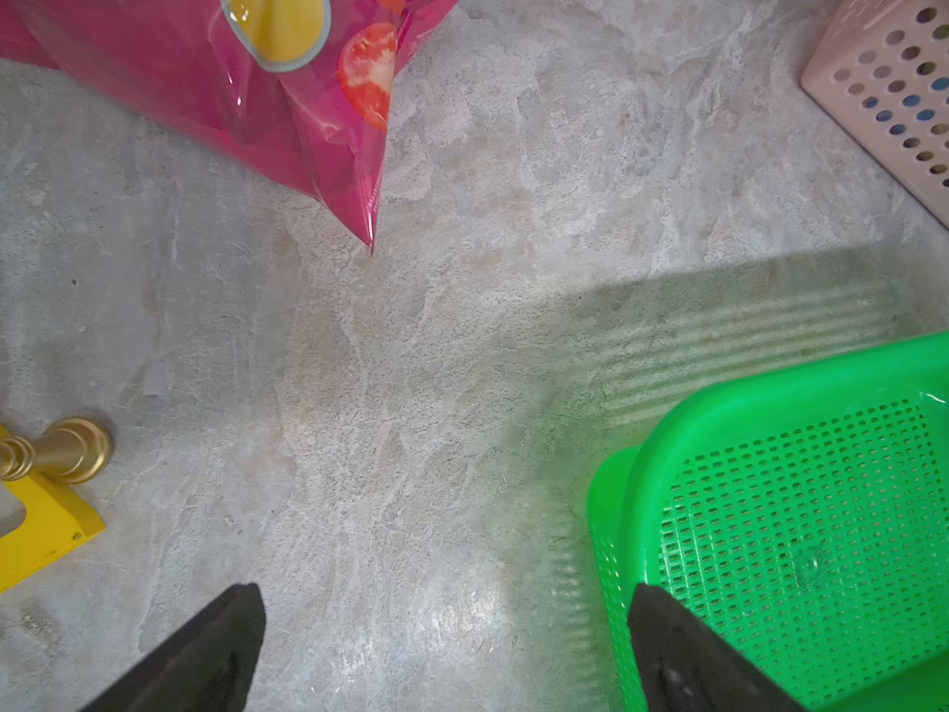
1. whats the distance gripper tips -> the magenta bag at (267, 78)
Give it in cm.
17.6 cm
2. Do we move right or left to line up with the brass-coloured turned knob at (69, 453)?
left
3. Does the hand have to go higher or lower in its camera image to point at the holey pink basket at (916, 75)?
up
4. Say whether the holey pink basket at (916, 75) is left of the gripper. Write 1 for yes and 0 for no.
0
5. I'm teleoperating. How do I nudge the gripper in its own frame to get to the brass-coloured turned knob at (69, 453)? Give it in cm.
left: 17.5 cm, down: 2.7 cm and forward: 8.5 cm
